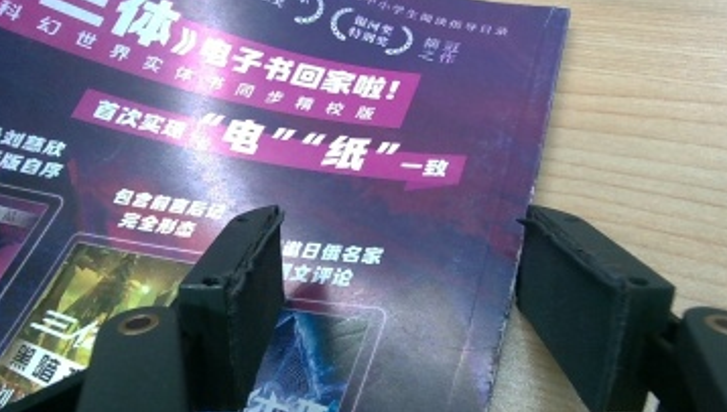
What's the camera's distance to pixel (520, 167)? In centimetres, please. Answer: Its depth is about 11.9 centimetres.
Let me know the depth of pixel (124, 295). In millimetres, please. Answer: Its depth is about 97 millimetres.
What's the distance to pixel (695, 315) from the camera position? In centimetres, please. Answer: It's roughly 5.9 centimetres from the lens.
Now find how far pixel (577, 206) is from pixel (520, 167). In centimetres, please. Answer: It's about 1.8 centimetres.
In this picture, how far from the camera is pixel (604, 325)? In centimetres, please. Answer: It's roughly 6.6 centimetres from the lens.
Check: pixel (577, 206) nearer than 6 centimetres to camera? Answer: no
